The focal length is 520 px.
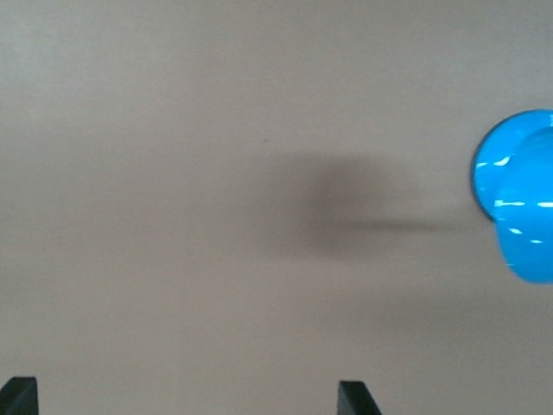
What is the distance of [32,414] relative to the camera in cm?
14.1

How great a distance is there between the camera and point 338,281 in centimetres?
62.9

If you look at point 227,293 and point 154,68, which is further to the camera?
point 227,293

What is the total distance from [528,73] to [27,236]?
2.005 ft

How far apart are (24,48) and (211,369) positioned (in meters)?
0.443

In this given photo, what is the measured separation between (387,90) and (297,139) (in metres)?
0.115

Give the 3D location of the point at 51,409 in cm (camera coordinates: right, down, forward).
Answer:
(-29.0, 26.0, 63.2)

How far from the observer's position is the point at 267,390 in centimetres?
64.7

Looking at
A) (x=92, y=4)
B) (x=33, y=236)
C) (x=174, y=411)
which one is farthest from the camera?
(x=174, y=411)

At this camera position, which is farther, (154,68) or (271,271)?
(271,271)

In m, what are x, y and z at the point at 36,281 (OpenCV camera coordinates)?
(-0.295, 0.091, 0.603)

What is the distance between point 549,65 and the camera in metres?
0.602

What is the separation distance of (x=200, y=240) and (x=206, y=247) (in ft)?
0.034

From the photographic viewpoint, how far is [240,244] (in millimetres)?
613

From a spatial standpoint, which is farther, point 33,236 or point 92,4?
point 33,236

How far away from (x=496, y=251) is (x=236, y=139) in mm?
336

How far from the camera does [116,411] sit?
2.094 feet

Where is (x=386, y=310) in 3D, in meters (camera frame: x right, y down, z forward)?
(0.132, 0.126, 0.639)

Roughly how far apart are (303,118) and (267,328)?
10.09 inches

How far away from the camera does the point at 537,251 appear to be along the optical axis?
1.250ft

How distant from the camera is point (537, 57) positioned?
0.600m

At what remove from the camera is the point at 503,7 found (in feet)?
1.929

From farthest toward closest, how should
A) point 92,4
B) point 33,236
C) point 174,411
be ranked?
point 174,411, point 33,236, point 92,4
